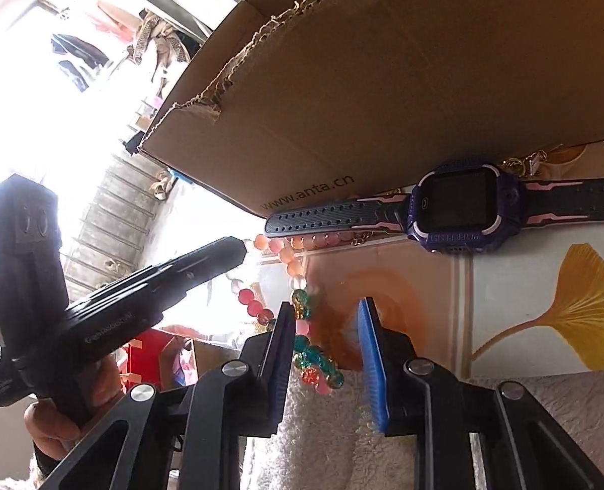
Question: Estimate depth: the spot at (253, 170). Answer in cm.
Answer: The depth is 17.7 centimetres.

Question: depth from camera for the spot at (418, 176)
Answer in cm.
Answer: 16.0 centimetres, roughly.

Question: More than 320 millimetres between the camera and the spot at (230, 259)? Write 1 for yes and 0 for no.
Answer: 0

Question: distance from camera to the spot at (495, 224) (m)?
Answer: The depth is 0.108 metres.

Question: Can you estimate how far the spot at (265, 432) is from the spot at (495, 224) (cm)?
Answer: Estimated: 11.2 centimetres.

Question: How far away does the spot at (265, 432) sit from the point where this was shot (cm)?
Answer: The depth is 7.1 centimetres.

